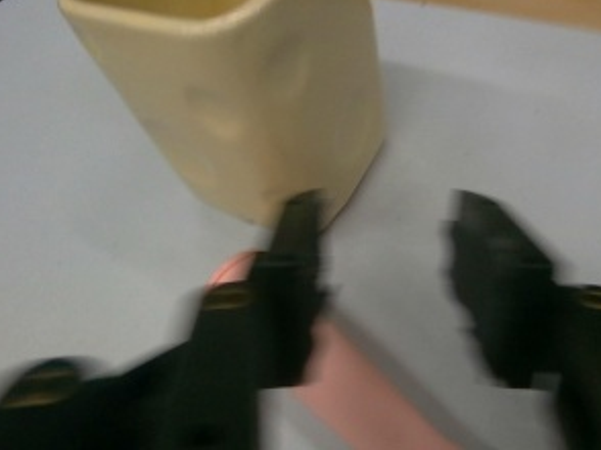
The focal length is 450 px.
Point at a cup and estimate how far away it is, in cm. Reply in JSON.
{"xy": [229, 41], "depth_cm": 11.7}
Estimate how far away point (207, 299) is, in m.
0.07
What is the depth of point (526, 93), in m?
0.23
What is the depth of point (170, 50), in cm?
12.2
